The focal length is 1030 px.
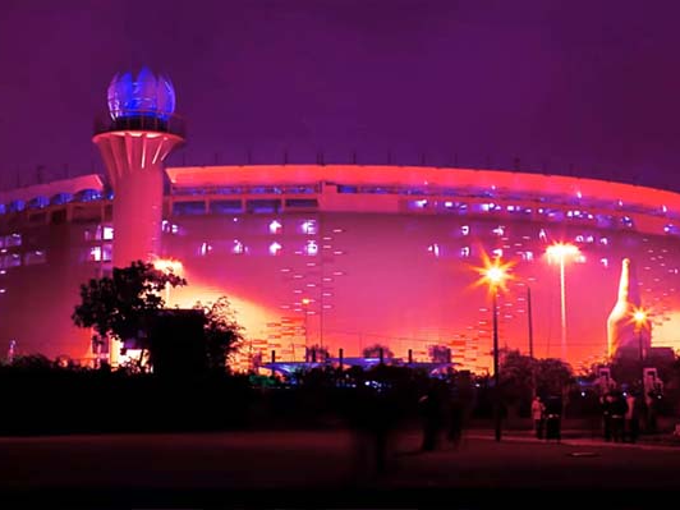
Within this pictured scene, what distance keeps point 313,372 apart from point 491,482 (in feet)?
110

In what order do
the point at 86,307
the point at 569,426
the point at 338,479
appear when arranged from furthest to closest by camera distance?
1. the point at 86,307
2. the point at 569,426
3. the point at 338,479

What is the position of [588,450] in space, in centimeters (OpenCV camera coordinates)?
(548, 432, 2280)

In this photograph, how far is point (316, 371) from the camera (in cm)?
4846

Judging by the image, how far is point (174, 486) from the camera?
1397 cm

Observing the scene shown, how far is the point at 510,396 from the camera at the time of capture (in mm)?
42983

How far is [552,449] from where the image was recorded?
23.4 m

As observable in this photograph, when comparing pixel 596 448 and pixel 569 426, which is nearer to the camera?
pixel 596 448

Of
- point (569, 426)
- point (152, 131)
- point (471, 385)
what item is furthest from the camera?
point (152, 131)

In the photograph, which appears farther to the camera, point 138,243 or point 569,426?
point 138,243

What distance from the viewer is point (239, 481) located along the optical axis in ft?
48.4

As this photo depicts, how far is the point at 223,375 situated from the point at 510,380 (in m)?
19.1

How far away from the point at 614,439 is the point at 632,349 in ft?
174

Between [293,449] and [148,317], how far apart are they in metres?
26.2

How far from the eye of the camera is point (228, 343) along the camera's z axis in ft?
152

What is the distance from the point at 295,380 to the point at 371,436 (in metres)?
43.7

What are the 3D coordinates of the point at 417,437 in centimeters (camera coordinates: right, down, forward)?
(215, 508, 2856)

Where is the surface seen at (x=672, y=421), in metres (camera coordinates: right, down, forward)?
(12.31, 6.15, 38.29)

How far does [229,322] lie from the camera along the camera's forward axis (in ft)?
182

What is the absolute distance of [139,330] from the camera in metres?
52.1

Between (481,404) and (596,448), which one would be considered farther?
(481,404)

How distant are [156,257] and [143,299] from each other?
17.0 m

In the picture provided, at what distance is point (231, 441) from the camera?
2646 centimetres
